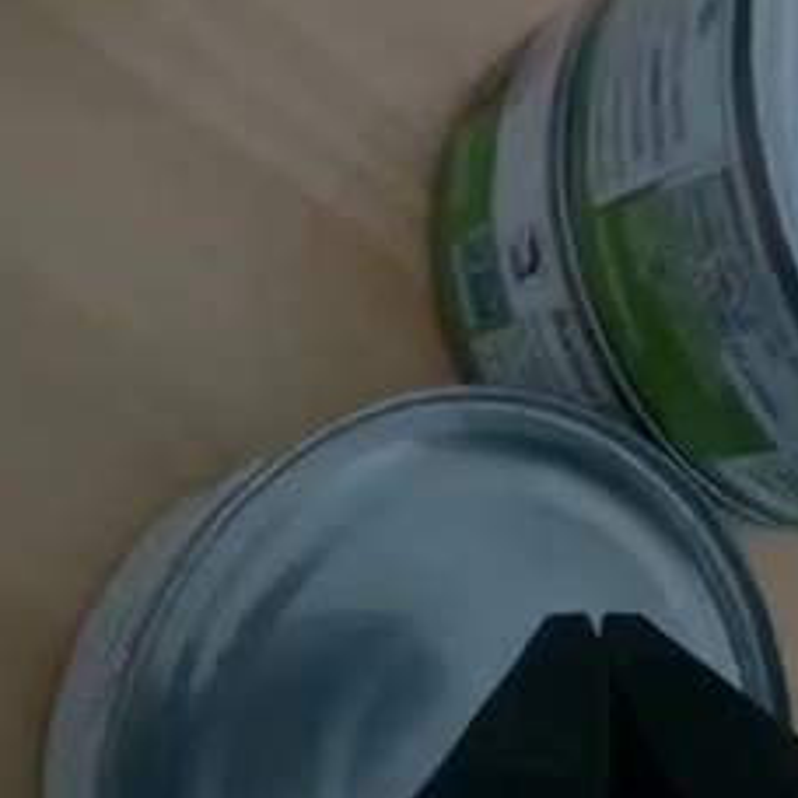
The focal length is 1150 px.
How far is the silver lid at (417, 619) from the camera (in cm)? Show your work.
True size: about 6.9 cm
Endpoints: (107, 739), (705, 509)
Apparent size = sqrt((705 - 107)^2 + (739 - 509)^2) = 641 px
Distance = focal length * true size / apparent size = 1150 * 6.9 / 641 = 12.4 cm
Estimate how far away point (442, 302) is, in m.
0.157
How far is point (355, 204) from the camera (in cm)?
15.4
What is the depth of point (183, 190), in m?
0.141
